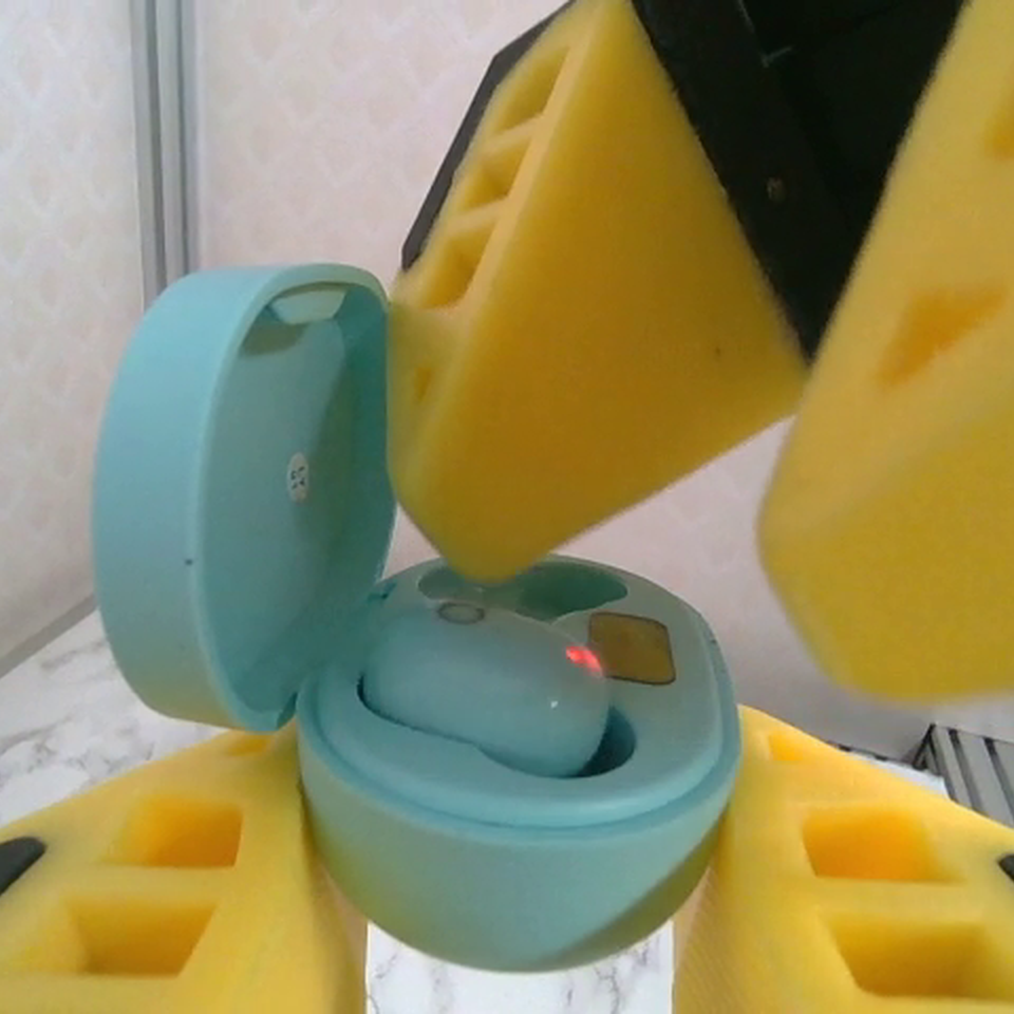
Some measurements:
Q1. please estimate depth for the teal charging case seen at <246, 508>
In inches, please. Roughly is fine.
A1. The distance between the lens and the teal charging case seen at <246, 508> is 3 in.

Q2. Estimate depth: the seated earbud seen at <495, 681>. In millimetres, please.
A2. The seated earbud seen at <495, 681> appears at a camera distance of 65 mm.

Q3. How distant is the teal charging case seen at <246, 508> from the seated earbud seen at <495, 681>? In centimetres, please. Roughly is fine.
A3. The distance separating the seated earbud seen at <495, 681> and the teal charging case seen at <246, 508> is roughly 3 cm.

